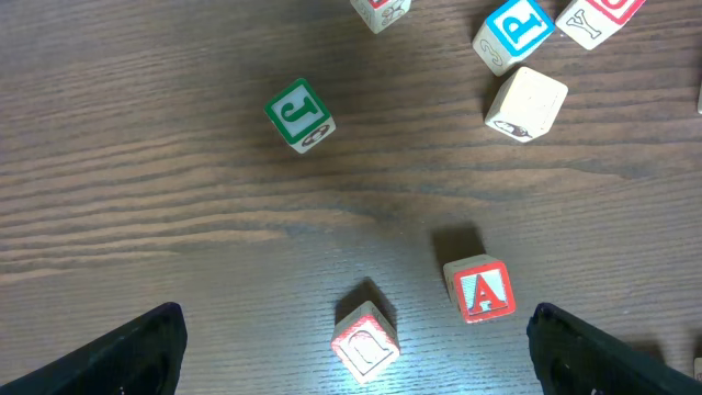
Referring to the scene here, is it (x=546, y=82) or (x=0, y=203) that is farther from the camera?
(x=0, y=203)

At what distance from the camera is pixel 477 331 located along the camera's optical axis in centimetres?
22.7

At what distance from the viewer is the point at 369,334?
200 millimetres

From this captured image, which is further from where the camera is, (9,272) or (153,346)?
(9,272)

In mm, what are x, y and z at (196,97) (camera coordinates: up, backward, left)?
(69, -241, 106)

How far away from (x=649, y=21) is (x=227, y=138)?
287 millimetres

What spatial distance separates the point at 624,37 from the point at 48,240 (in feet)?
1.341

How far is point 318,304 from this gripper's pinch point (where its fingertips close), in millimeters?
143

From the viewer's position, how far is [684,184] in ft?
0.736

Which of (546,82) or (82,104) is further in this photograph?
(82,104)

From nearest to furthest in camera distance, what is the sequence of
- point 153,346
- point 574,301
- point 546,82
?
1. point 153,346
2. point 546,82
3. point 574,301

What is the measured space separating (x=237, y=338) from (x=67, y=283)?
124 millimetres

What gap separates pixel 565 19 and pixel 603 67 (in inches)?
1.62

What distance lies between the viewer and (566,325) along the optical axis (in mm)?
79

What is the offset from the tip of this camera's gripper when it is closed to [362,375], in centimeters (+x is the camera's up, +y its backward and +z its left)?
(-6.7, -10.6, -0.6)

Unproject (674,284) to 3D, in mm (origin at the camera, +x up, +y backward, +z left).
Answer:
(-55, -223, -203)

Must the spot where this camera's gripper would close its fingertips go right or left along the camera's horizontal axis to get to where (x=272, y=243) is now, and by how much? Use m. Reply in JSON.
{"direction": "left", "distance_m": 0.052}

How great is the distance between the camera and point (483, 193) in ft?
0.754

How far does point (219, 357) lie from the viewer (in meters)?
0.234

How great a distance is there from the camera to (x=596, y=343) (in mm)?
68

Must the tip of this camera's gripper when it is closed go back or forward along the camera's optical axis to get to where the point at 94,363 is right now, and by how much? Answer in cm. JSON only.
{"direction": "back", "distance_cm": 2.9}

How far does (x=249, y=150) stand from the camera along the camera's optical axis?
238 mm

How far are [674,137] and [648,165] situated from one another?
24 mm

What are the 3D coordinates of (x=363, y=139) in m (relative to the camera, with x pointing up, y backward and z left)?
(0.038, -0.234, -0.007)

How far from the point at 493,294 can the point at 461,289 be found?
0.70 inches

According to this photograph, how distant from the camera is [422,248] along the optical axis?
0.756 feet

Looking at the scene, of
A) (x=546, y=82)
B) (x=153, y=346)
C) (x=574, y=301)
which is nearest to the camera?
(x=153, y=346)
